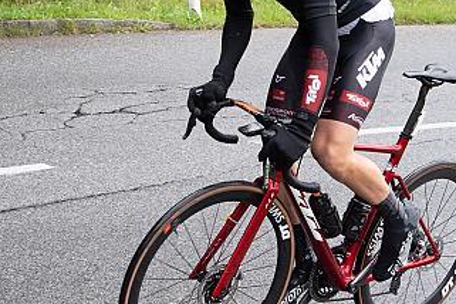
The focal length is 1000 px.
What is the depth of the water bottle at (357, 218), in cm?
423.4
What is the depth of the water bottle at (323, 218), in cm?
413.3
